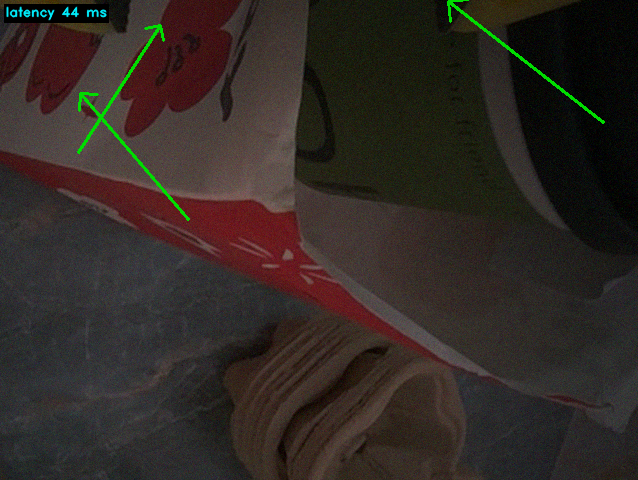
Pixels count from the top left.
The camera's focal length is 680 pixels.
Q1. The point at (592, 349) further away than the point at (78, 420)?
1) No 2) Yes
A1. 1)

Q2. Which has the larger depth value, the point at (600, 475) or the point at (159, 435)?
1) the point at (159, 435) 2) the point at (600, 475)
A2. 2)

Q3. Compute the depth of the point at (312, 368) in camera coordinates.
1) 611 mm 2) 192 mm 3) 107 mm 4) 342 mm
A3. 4)

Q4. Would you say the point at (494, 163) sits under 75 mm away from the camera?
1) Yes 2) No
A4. 2)

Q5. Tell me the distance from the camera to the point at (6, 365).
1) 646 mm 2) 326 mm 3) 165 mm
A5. 2)

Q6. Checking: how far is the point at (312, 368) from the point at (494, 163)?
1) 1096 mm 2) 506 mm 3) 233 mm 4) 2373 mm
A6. 3)

